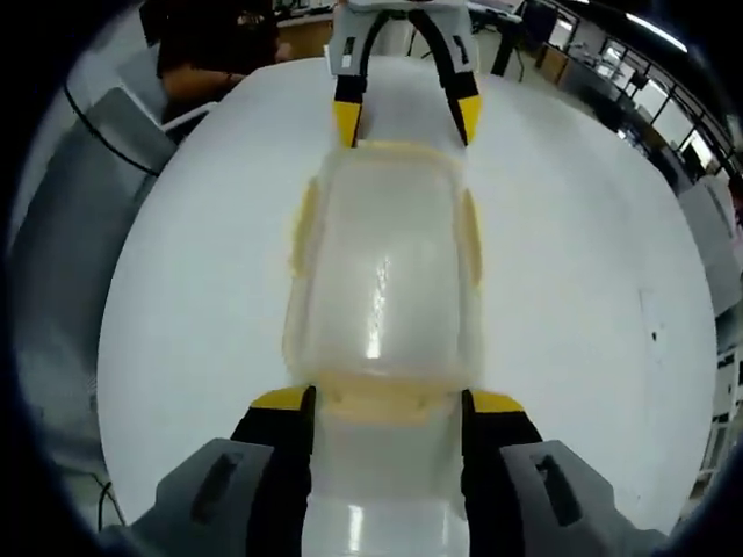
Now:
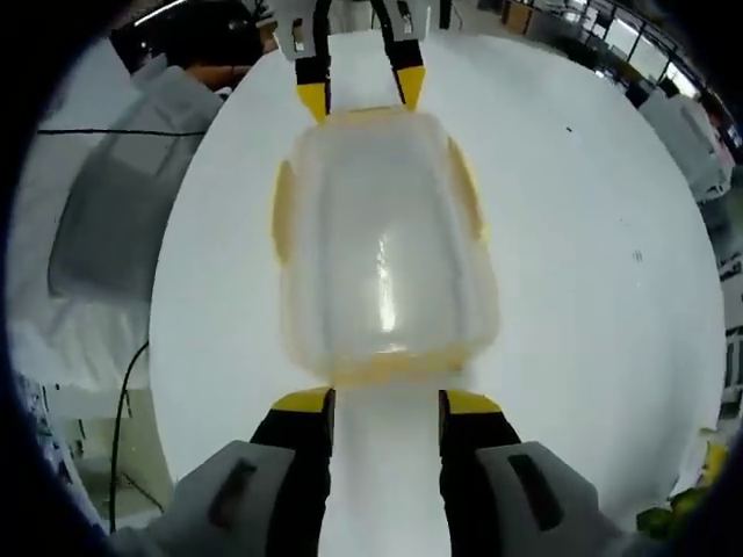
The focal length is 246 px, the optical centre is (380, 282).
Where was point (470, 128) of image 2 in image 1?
[549, 390]
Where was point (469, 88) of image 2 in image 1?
[564, 251]
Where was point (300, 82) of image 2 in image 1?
moved
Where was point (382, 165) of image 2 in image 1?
[378, 489]
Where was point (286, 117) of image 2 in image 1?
[220, 263]
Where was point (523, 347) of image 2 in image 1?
out of view
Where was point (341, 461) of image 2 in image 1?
out of view
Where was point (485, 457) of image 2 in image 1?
on the gripper
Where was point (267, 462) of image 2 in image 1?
on the gripper
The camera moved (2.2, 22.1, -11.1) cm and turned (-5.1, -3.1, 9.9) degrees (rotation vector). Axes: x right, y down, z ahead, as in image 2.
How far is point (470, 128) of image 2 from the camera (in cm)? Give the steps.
In image 1: (549, 390)
Lens distortion: too large to triangulate
Depth by eye ≈ 23.3 cm
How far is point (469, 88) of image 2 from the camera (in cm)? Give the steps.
In image 1: (564, 251)
Lens distortion: too large to triangulate
Depth by eye ≈ 26.2 cm
